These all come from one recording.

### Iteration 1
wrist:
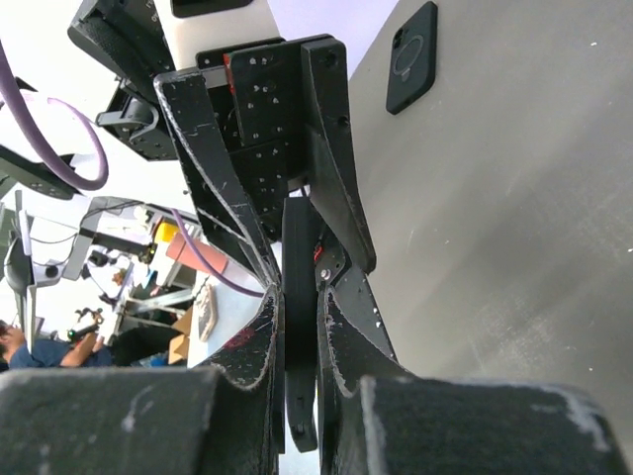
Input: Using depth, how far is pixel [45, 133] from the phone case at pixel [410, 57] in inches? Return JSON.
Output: {"value_in": 16.6}
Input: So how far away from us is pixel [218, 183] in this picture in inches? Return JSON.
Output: {"value_in": 7.4}
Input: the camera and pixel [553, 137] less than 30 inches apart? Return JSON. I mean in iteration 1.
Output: {"value": true}

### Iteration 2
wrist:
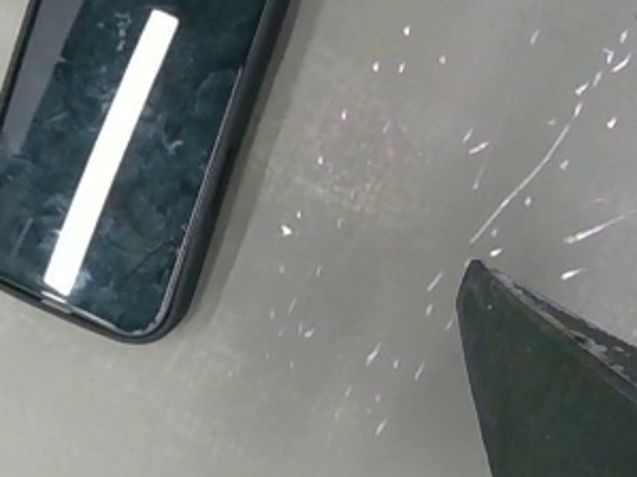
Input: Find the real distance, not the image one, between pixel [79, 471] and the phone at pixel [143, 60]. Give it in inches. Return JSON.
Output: {"value_in": 4.9}

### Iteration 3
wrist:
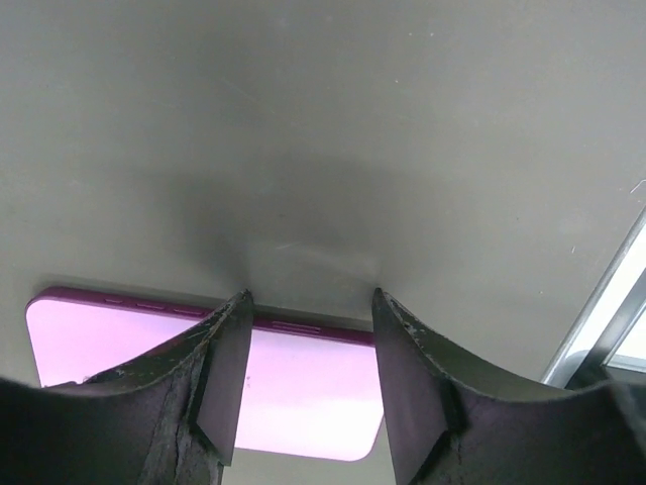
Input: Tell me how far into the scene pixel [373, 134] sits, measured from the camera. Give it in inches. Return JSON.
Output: {"value_in": 4.9}
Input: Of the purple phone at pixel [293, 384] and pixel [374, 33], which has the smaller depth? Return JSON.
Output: {"value": "pixel [374, 33]"}
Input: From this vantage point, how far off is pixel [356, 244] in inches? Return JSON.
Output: {"value_in": 5.5}

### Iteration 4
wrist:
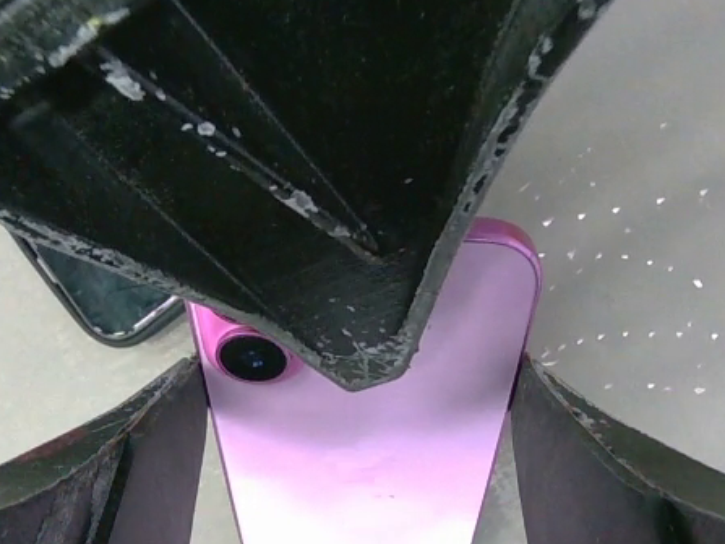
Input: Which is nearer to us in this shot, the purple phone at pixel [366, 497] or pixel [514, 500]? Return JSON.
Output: {"value": "purple phone at pixel [366, 497]"}
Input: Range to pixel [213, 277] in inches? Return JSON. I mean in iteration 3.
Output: {"value_in": 5.8}
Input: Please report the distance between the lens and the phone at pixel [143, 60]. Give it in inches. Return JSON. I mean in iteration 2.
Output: {"value_in": 9.1}
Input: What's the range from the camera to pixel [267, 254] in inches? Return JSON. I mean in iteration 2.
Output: {"value_in": 9.4}
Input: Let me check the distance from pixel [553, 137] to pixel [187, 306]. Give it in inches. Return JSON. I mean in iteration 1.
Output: {"value_in": 116.5}
